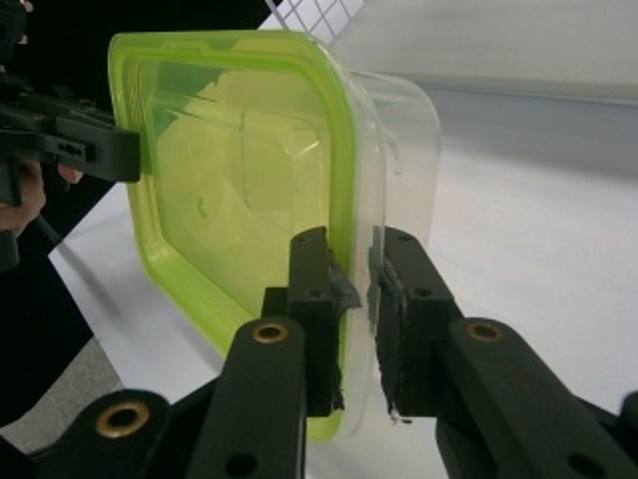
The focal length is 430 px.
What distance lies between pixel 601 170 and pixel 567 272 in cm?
6.1

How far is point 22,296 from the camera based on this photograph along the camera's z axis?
112.3 cm

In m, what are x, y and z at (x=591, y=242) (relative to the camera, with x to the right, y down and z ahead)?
(0.128, 0.001, 0.204)

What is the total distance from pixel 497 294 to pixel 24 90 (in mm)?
261

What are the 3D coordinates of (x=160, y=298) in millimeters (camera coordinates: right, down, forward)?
(-126, 47, 342)

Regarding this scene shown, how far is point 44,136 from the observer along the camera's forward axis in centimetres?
18.9

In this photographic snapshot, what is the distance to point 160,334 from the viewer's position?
31.9cm

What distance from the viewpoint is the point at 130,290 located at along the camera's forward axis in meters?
0.371

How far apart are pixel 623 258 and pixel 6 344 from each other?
4.563ft

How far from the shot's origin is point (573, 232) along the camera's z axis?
21.1 centimetres

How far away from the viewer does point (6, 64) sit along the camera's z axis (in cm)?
22.6

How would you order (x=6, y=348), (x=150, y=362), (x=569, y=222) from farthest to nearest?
1. (x=6, y=348)
2. (x=150, y=362)
3. (x=569, y=222)

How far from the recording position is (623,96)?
22.8 centimetres

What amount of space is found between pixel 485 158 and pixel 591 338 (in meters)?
0.121

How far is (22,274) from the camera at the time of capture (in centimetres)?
109.9

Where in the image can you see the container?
(232,170)

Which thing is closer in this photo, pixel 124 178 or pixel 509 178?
pixel 124 178

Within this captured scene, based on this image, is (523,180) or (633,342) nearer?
(633,342)
